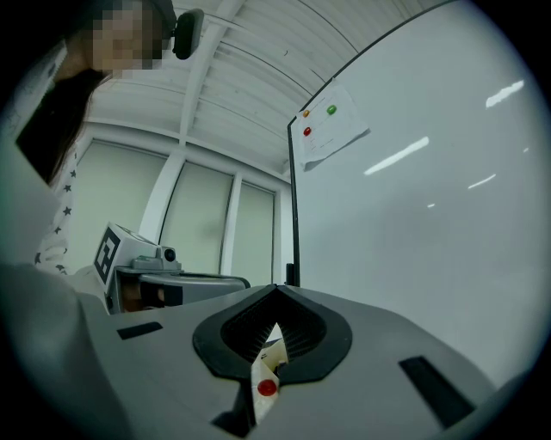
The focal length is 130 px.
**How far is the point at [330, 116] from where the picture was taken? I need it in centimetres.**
28.7

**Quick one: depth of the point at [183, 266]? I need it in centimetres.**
126.6

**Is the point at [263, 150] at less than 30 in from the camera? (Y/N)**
N

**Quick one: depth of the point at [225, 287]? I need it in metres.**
0.100

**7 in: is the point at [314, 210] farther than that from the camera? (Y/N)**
Y

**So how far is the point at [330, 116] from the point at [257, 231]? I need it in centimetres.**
179.4

